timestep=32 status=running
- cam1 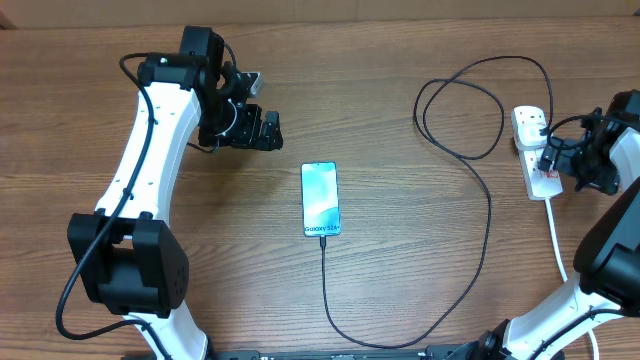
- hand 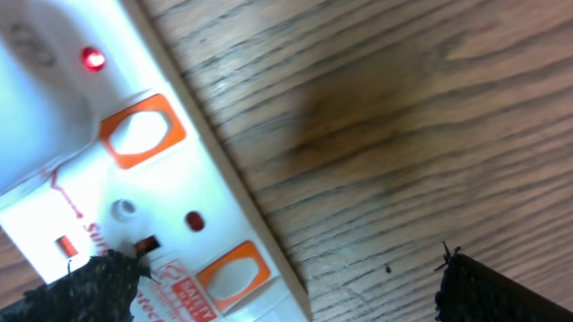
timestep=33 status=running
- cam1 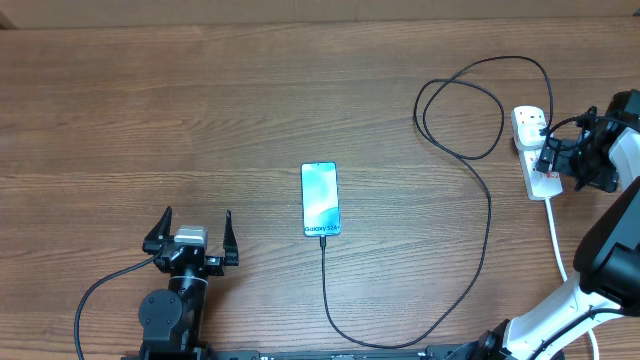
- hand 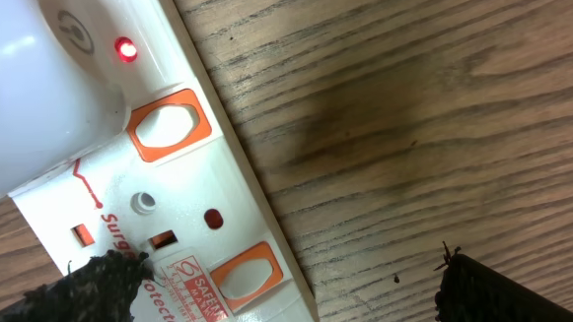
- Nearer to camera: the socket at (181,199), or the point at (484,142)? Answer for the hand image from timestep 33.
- the socket at (181,199)
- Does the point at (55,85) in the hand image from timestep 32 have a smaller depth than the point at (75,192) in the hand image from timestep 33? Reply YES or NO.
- YES
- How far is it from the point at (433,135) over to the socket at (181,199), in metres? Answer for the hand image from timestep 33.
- approximately 0.091 m
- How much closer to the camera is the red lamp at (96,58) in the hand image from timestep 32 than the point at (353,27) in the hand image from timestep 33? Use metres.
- 0.021 m
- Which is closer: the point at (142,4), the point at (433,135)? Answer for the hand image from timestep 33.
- the point at (142,4)
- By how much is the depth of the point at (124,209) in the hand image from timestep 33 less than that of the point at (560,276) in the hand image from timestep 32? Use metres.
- 0.038 m
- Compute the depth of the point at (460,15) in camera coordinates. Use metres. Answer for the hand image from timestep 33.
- approximately 0.108 m
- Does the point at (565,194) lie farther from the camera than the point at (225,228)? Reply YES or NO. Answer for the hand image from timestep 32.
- YES
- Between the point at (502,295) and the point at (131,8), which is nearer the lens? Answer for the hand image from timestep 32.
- the point at (502,295)
